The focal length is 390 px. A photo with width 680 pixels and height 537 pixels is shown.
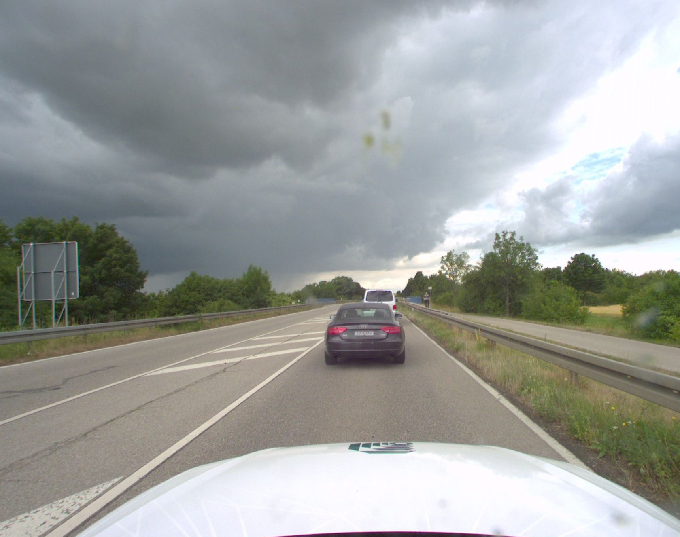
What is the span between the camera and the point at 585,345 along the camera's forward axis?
35.8 ft

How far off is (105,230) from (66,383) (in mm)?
26019

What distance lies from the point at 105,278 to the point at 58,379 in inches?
950

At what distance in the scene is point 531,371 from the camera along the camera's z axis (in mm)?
5862

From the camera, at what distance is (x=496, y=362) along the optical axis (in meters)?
7.33

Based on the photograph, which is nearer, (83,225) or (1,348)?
(1,348)

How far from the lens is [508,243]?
26.1 m

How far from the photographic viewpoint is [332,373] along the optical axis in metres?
7.90

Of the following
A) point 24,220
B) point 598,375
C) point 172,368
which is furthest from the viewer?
point 24,220

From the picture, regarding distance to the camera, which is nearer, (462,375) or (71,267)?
(462,375)

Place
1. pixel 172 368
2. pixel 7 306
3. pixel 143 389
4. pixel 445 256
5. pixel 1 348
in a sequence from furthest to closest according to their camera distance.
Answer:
pixel 445 256, pixel 7 306, pixel 1 348, pixel 172 368, pixel 143 389

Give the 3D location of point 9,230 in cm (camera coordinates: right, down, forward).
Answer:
(-2146, -235, 2820)

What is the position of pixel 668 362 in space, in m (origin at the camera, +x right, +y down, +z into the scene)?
(7.28, 2.03, 7.90)

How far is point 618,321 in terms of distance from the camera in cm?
1541

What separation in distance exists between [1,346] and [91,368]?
3740 mm

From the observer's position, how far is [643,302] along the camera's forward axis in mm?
12609

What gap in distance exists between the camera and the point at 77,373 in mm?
8861

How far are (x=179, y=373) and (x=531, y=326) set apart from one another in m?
16.2

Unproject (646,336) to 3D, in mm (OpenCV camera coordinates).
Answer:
(11354, 2475, 13379)

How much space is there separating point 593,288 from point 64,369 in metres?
72.2

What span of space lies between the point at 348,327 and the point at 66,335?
9739 mm

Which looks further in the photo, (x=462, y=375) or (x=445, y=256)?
(x=445, y=256)

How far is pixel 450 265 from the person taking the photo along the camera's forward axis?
42.6 m
